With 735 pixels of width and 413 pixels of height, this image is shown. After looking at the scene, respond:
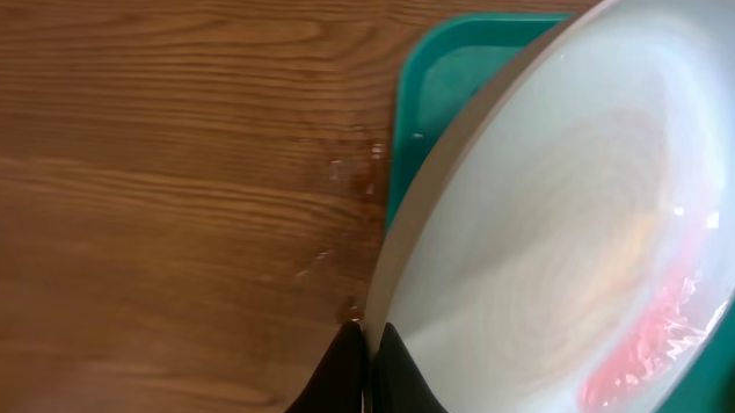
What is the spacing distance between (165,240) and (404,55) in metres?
0.23

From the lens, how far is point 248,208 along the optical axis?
28.9 cm

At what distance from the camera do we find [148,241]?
30.6 centimetres

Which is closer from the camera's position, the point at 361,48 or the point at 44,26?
the point at 361,48

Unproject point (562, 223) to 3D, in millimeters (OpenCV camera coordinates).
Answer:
(52, 4, 100)

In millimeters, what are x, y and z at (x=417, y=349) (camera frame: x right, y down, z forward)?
(14, 39, 103)

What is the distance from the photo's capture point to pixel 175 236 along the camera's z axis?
302 millimetres

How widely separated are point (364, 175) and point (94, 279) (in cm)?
25.1

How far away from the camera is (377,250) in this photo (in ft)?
0.89

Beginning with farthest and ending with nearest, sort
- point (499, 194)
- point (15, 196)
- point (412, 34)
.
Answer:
point (15, 196), point (412, 34), point (499, 194)

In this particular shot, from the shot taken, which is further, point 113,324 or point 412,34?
point 113,324

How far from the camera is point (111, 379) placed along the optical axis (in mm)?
323

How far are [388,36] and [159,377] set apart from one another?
329 mm

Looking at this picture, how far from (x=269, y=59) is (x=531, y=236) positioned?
0.798 ft

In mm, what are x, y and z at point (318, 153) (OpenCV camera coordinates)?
(-36, -39, 276)

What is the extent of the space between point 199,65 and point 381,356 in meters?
0.29

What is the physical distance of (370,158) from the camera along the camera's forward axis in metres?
0.27

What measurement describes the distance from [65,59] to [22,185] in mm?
116

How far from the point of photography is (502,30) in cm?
23.7

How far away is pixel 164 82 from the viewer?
0.967 feet

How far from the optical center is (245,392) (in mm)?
301

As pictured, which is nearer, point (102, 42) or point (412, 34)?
point (412, 34)

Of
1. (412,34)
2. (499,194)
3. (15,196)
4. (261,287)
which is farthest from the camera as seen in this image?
(15,196)
